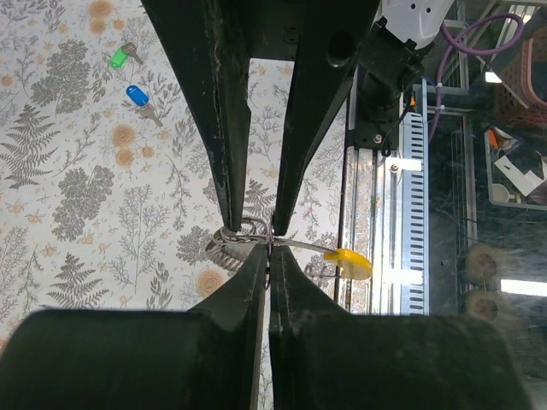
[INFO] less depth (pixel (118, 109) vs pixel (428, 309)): pixel (428, 309)
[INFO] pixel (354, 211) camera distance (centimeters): 51.0
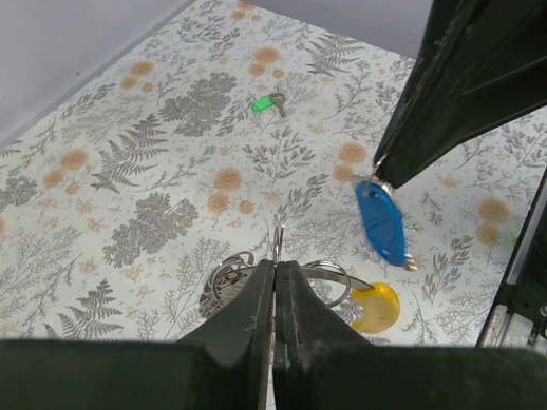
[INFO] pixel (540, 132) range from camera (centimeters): 60.0
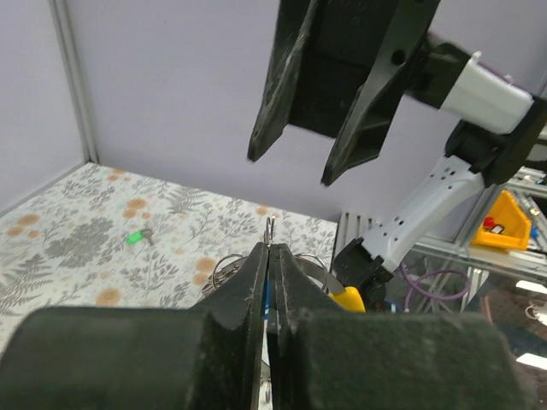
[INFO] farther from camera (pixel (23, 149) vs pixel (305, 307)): pixel (23, 149)
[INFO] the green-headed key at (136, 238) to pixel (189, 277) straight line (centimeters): 16.6
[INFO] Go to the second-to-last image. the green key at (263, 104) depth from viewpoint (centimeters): 66.1
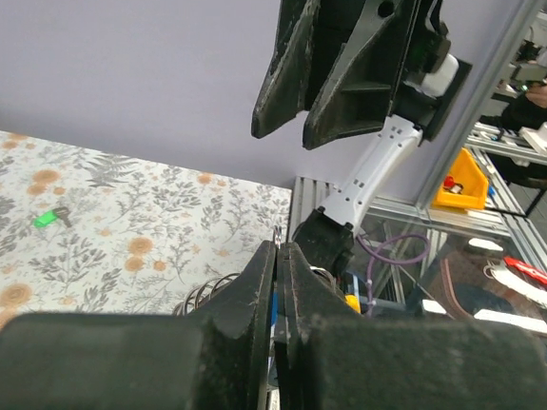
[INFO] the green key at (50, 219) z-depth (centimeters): 63.9
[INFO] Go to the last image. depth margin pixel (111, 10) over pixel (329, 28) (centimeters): 47.2
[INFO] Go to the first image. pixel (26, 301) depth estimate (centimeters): 48.2
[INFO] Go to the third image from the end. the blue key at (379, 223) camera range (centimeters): 15.0
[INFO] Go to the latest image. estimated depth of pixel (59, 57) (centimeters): 74.9
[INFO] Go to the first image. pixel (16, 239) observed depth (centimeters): 50.7
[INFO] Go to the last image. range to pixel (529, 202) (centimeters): 164.4
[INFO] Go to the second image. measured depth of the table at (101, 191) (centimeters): 58.0
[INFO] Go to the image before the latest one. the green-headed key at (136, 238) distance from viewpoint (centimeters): 70.3
